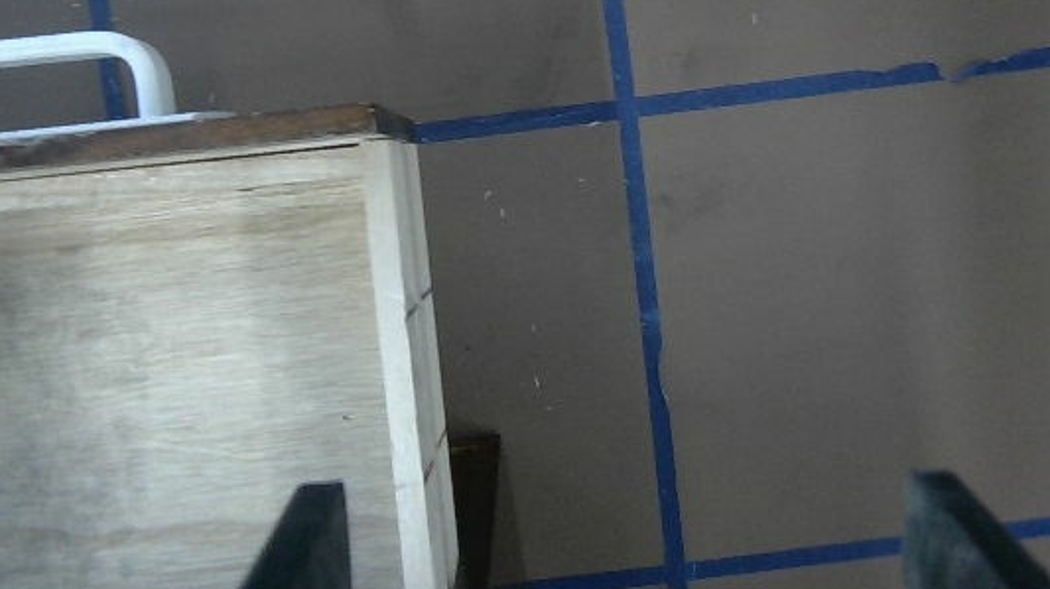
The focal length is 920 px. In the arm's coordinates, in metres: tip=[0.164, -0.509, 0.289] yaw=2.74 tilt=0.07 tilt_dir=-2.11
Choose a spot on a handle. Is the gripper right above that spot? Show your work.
Handle: pixel (95, 44)
Going straight down, the gripper lands at: (576, 260)
Offset right in the picture ≈ -0.156 m
Offset up in the picture ≈ 0.094 m
Picture right, in the arm's axes = (cos(yaw), sin(yaw)) = (cos(2.74), sin(2.74)) = (-0.920, 0.391)
Picture up, in the arm's axes = (-sin(yaw), cos(yaw)) = (-0.391, -0.920)
Move = offset right · picture right + offset up · picture up = -0.156 · (-0.920, 0.391) + 0.094 · (-0.391, -0.920) = (0.107, -0.147) m
Target = tip + move = (0.164, -0.509) + (0.107, -0.147) = (0.271, -0.656) m
Distance to move = √(0.107² + (-0.147)²) = 0.182 m
Lined up (within 0.02 m)? 0.182 ≥ 0.02, so no
